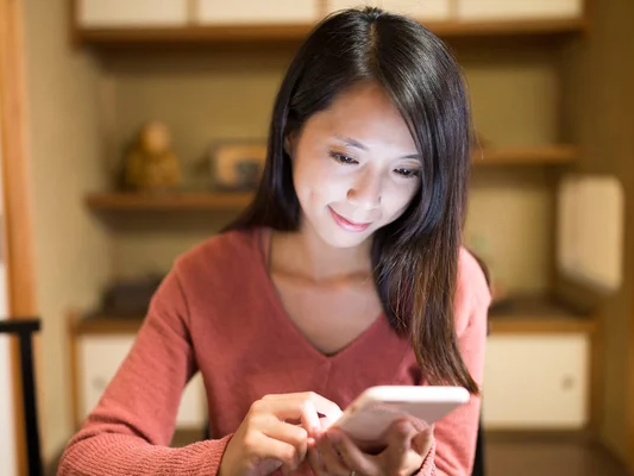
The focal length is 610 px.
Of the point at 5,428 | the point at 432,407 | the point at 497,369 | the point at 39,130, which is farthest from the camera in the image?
the point at 497,369

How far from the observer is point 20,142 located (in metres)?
1.63

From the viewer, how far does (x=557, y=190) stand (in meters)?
2.62

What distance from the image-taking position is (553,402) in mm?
2299

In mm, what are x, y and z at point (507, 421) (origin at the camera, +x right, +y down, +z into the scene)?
(719, 694, 2316)

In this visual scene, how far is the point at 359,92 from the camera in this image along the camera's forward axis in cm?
77

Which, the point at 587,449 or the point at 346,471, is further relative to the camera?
the point at 587,449

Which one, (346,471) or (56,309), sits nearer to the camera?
(346,471)

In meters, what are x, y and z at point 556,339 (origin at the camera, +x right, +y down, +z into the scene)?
(0.88, 0.37, 2.25)

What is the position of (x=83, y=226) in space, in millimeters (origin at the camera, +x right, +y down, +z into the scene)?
(-902, -44, 2361)

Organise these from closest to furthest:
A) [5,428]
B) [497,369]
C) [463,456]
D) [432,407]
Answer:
[432,407] → [463,456] → [5,428] → [497,369]

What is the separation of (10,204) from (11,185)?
51mm

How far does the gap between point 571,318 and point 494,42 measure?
116cm

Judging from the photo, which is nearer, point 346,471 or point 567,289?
point 346,471

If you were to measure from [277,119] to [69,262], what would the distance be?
1572mm

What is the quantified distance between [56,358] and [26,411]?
114 cm

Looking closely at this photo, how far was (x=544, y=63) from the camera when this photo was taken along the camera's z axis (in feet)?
8.49

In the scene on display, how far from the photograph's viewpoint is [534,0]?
2.23m

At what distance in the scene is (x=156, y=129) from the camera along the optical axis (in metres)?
2.50

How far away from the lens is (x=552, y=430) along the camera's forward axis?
2319 mm

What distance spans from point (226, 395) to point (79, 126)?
1690 millimetres

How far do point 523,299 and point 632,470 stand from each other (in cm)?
81

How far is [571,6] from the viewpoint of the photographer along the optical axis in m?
2.23
